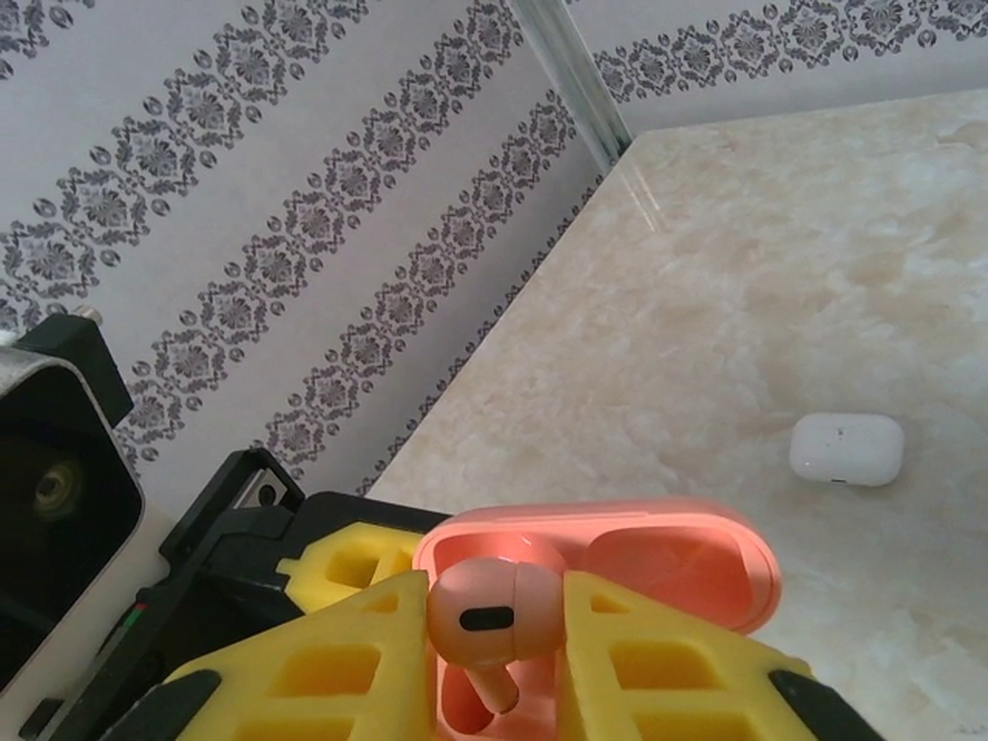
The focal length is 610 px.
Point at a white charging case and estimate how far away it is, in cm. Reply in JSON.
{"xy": [839, 448], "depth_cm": 35.7}
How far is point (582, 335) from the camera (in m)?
0.59
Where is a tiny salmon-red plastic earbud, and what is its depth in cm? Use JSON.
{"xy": [496, 610], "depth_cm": 8.2}
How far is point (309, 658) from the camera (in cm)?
7.0
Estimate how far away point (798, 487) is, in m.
0.38
